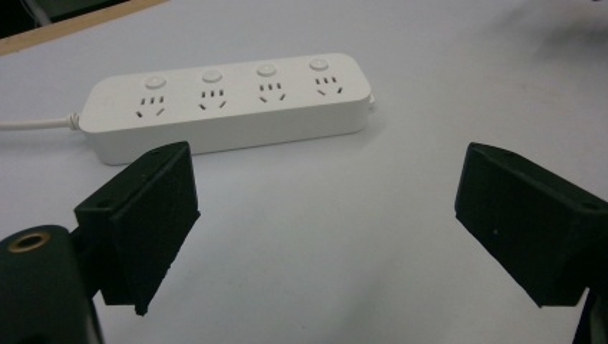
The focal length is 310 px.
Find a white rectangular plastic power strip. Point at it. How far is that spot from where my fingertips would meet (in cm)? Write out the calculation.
Where the fingertips would meet: at (331, 177), depth ≈ 11.2 cm
White rectangular plastic power strip: at (228, 106), depth ≈ 21.6 cm
Forward = object depth - fingertip depth = 21.6 - 11.2 = 10.4 cm
Right of the fingertips ≈ -6.2 cm
Down from the fingertips ≈ -4.7 cm
Total distance = √(forward² + right² + down²) = √(10.4² + (-6.2)² + (-4.7)²) = 13.0 cm
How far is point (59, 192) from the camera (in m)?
0.206
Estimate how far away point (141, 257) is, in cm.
7.1
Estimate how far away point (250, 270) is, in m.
0.171
